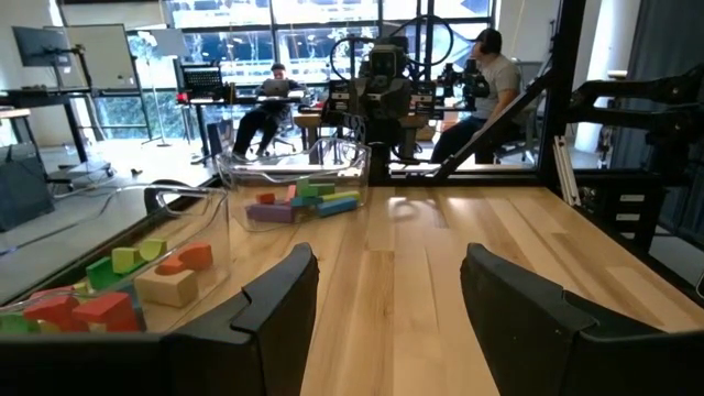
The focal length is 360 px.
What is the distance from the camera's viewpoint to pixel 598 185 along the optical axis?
2.411ft

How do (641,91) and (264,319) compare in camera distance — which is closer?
(264,319)

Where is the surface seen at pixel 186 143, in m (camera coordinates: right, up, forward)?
(-1.910, 0.656, 4.014)

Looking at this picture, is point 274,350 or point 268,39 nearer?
point 274,350

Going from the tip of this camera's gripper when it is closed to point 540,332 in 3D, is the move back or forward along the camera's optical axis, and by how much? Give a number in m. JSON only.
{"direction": "back", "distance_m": 0.043}

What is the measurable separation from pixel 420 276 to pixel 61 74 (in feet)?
13.778

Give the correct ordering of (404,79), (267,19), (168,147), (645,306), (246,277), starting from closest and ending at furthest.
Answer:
1. (645,306)
2. (246,277)
3. (404,79)
4. (267,19)
5. (168,147)

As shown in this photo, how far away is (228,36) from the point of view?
3.497 metres

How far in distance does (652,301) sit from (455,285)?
177 mm

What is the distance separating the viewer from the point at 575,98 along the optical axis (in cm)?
70.3

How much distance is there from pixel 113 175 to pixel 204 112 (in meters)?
1.152

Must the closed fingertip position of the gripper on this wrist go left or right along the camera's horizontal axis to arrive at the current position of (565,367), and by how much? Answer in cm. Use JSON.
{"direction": "right", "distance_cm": 2.6}

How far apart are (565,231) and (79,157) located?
4495mm

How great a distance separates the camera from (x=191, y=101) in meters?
3.602

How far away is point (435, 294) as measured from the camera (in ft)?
1.208

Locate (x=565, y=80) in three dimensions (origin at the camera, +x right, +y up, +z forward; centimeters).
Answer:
(39.9, 22.8, 66.8)

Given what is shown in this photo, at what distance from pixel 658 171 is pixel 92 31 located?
4.262 metres

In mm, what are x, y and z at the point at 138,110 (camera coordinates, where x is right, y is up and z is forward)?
(-2315, 970, 3766)

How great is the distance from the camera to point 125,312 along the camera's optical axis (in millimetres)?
316

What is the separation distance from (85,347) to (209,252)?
1.448 ft

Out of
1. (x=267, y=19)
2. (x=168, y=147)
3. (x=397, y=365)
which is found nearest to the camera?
(x=397, y=365)

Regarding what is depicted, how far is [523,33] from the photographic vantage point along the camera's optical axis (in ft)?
10.167

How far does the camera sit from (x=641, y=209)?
0.744 metres

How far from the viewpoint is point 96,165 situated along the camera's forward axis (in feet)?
12.247

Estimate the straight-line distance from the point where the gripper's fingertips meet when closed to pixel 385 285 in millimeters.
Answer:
291

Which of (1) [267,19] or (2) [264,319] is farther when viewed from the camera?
(1) [267,19]

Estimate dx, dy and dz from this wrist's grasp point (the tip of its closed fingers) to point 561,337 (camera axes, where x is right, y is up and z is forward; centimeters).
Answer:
(2.6, -0.5, -4.8)
